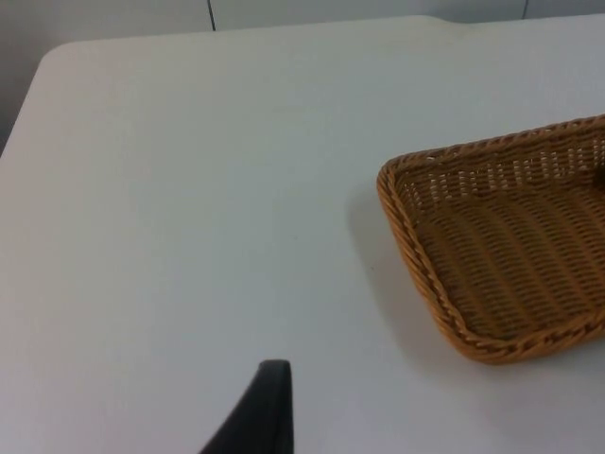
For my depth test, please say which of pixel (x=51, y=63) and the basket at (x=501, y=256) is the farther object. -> It would be pixel (x=51, y=63).
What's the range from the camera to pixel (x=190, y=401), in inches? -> It's roughly 17.0 inches from the lens.
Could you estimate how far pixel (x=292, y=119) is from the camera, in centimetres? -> That's 64.6 centimetres.
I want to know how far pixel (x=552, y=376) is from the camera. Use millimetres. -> Close to 430 millimetres.
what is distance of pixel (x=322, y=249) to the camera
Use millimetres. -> It's 520 millimetres away.
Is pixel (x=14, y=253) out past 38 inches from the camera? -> Nope
